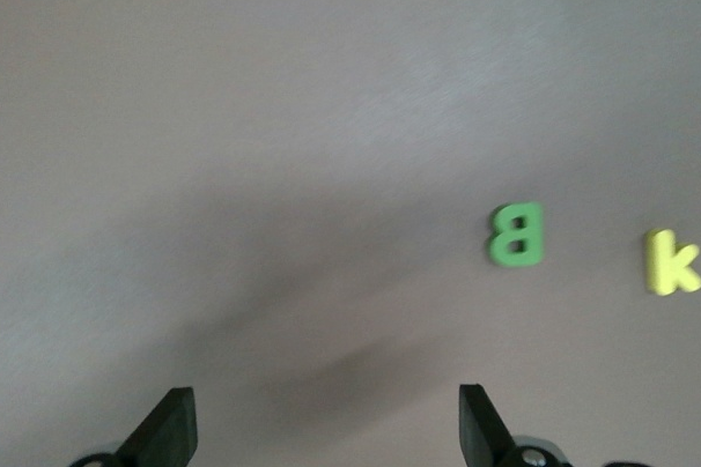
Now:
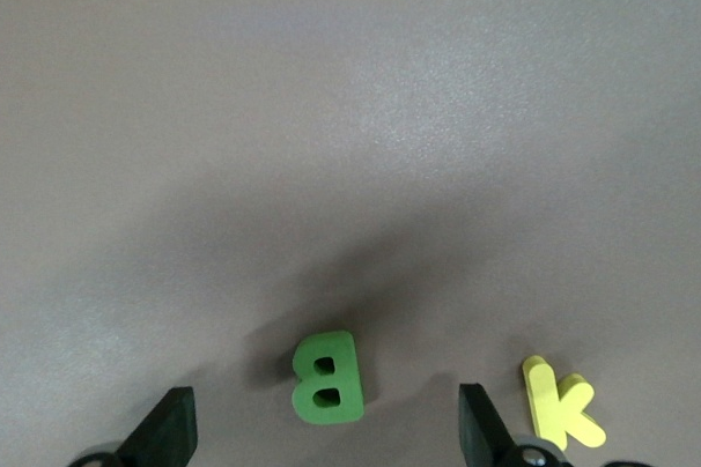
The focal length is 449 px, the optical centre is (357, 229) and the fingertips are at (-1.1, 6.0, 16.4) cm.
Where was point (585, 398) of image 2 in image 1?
[692, 255]
